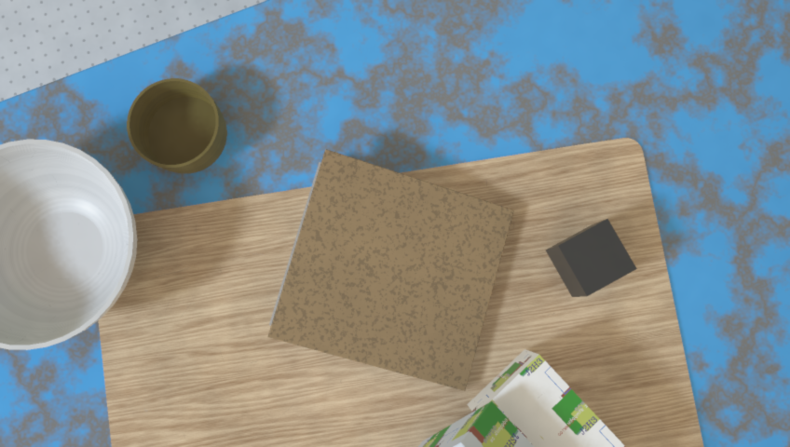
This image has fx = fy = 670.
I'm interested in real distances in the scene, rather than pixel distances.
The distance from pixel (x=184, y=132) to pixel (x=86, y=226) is 9.9 cm.
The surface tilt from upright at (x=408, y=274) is 79 deg.
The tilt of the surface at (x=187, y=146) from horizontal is 0 deg.
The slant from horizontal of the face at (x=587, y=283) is 1 deg.
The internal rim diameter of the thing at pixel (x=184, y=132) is 6.1 cm.
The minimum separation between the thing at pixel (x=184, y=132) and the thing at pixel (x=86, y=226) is 2.4 cm.
